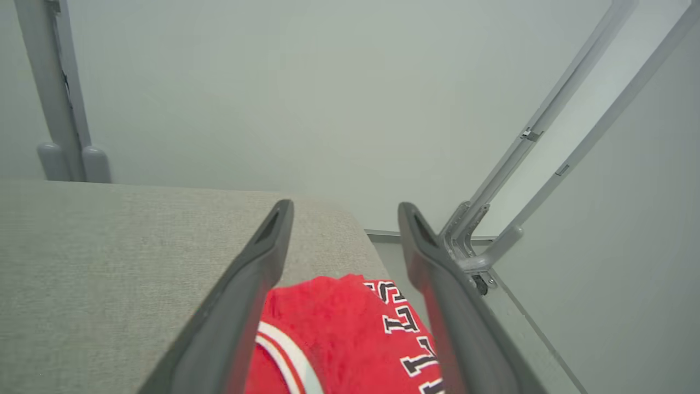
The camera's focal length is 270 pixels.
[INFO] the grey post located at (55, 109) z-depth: 44.3cm.
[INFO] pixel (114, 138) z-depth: 50.5cm.
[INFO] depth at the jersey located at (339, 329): 20.7cm.
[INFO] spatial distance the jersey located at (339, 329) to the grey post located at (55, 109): 61.2cm.
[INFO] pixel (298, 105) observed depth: 57.9cm.
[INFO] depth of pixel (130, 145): 52.3cm.
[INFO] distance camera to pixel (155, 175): 57.7cm.
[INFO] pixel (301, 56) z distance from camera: 52.2cm.
